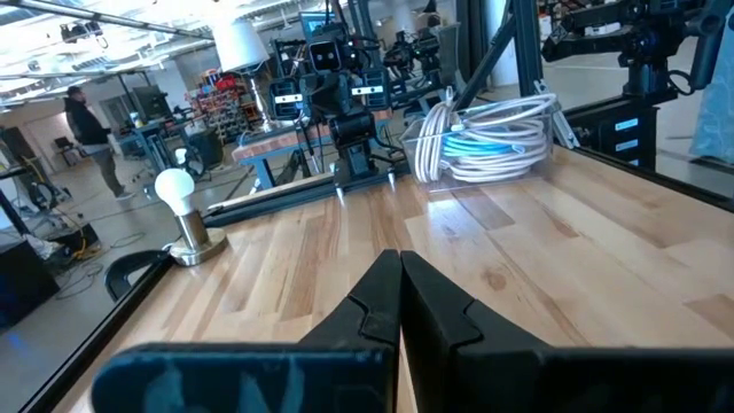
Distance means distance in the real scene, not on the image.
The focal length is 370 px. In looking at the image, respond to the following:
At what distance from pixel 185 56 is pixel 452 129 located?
4.244 m

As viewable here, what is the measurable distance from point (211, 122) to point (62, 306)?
83.44 inches

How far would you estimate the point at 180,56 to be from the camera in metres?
3.956

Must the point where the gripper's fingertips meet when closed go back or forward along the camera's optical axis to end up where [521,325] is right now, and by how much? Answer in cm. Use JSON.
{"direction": "forward", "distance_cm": 18.6}

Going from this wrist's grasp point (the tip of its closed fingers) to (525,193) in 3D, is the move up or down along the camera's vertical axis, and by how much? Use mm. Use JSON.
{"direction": "up", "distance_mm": 41}

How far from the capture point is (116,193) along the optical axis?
13.134 ft

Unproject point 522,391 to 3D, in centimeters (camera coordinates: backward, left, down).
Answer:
(-3.9, -1.6, 1.9)

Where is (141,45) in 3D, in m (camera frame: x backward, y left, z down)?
(-3.875, 2.405, -1.736)

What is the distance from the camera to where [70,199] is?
359.6 cm

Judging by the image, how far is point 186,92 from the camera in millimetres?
4011

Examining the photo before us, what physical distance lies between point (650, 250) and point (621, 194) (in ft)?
0.379

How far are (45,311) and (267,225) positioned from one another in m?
2.884

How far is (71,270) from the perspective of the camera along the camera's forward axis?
10.257 feet

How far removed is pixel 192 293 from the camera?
0.486 meters

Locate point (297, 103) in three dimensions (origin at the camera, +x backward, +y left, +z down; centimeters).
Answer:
(-59.2, 11.5, -16.9)

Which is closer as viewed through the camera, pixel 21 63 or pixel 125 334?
pixel 125 334

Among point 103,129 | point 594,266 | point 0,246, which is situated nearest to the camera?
point 594,266

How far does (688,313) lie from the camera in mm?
264

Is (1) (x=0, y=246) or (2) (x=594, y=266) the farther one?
(1) (x=0, y=246)

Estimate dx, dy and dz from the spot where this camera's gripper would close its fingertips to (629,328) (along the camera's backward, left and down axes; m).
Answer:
(-0.156, -0.177, 0.067)

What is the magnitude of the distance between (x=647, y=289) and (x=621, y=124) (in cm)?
91.0

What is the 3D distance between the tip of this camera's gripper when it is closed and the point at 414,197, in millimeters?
468

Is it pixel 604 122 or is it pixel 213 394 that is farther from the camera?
pixel 604 122

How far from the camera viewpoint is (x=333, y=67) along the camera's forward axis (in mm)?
540

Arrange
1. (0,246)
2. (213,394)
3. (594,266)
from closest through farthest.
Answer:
(213,394), (594,266), (0,246)

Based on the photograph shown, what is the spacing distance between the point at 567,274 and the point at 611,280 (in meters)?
0.034

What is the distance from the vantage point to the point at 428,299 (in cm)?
7.5
